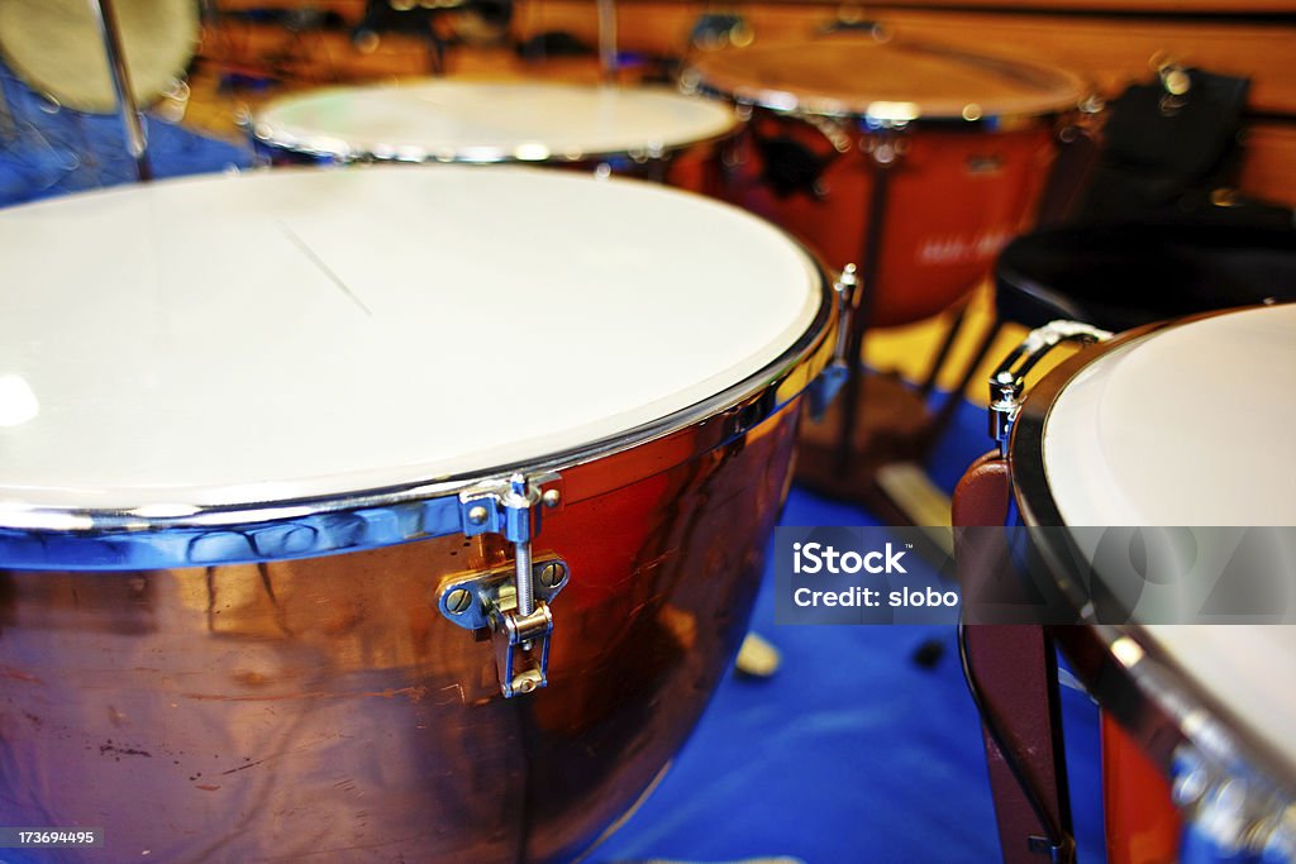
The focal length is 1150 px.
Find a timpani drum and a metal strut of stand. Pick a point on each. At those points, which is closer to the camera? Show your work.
Timpani drum: pixel (495, 127), depth ≈ 166.4 cm
Metal strut of stand: pixel (870, 278), depth ≈ 186.0 cm
Comparison: 166.4 < 186.0
Closer: timpani drum
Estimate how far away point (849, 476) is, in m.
2.186
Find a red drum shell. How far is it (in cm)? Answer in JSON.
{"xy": [920, 208], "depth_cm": 177.6}
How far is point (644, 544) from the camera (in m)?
0.971
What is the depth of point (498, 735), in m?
0.979
